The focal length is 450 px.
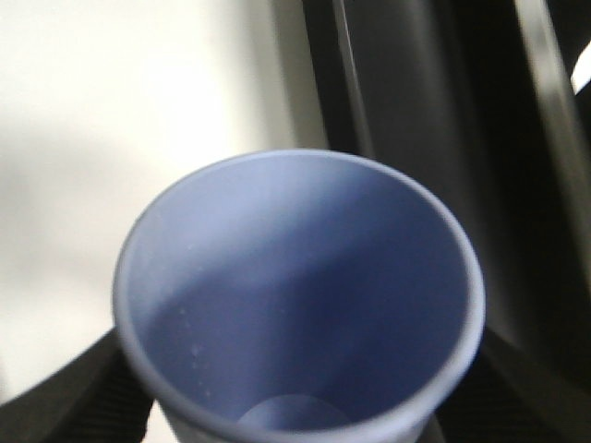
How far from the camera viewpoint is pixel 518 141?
291 millimetres

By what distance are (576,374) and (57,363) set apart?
1.177 ft

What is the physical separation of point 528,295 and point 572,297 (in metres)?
0.03

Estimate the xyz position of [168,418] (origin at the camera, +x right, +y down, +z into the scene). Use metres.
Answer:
(-0.020, 0.032, 0.071)

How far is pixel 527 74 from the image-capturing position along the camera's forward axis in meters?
0.28

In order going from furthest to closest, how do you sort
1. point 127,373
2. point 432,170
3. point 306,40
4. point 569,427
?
1. point 306,40
2. point 432,170
3. point 127,373
4. point 569,427

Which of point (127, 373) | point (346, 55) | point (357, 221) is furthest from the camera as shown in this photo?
point (346, 55)

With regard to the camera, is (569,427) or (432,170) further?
(432,170)

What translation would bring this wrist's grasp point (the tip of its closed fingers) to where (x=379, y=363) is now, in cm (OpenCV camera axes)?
(2.3, 1.3, 1.6)

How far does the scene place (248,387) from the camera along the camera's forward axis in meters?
0.15

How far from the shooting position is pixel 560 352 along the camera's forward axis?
299mm

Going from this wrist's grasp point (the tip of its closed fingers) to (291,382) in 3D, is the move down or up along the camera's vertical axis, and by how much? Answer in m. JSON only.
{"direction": "down", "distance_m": 0.029}

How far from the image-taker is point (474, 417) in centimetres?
8.8

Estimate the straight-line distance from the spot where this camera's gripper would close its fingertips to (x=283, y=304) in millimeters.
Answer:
28

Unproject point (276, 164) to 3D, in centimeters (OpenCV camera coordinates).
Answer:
(-0.6, -1.2, 11.5)

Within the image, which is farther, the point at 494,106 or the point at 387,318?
the point at 494,106

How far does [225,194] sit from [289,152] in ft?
0.06

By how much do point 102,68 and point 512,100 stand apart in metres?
0.31

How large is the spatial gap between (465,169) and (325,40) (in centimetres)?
12.5

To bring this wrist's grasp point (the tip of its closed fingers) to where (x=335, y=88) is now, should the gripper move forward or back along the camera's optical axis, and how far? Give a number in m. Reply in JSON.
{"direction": "forward", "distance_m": 0.161}

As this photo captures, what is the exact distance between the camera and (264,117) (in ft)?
1.15

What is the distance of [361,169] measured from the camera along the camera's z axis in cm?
11.4

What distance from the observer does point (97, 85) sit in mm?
366

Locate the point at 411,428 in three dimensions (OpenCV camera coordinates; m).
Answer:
(0.016, 0.032, 0.067)

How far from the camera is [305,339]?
152 mm

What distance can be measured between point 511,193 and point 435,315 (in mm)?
228

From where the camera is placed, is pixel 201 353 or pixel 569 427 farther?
pixel 201 353
